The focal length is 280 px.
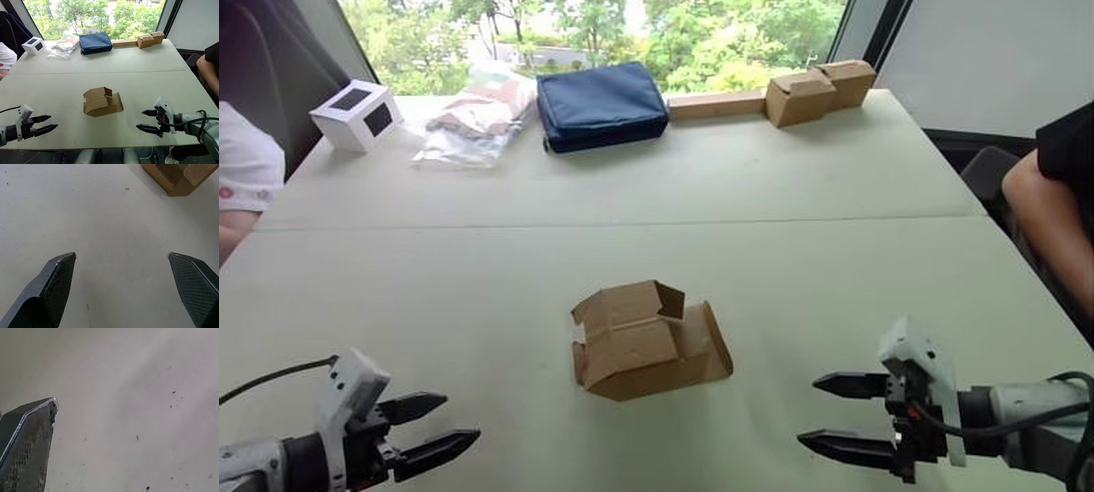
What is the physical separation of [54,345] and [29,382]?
1.26 inches

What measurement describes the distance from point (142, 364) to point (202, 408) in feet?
0.151

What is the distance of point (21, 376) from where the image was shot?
8.18 inches

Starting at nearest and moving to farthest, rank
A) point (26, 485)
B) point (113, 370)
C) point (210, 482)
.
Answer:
point (26, 485)
point (210, 482)
point (113, 370)

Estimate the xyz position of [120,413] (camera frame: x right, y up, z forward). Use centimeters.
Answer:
(0.7, -0.2, 16.4)

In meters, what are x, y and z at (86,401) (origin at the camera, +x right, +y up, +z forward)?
(-0.014, 0.006, 0.177)

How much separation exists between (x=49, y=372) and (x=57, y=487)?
0.256 feet

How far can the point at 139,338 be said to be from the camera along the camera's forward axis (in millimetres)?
172

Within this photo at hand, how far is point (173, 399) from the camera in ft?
0.496

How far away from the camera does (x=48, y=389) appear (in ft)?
0.633

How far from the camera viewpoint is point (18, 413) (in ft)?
0.267

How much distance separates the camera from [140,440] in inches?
6.05

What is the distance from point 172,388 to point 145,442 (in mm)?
34

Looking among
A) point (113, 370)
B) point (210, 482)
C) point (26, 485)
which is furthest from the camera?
point (113, 370)

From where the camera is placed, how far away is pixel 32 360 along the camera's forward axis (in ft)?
0.679

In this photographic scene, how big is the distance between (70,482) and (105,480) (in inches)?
0.88

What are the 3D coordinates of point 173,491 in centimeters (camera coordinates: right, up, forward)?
(3.2, -4.1, 13.9)

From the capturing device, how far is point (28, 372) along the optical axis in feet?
0.675

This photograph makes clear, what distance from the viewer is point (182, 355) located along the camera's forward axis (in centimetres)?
15.6

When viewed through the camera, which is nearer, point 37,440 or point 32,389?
point 37,440

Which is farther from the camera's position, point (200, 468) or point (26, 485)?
point (200, 468)

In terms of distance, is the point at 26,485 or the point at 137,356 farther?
the point at 137,356
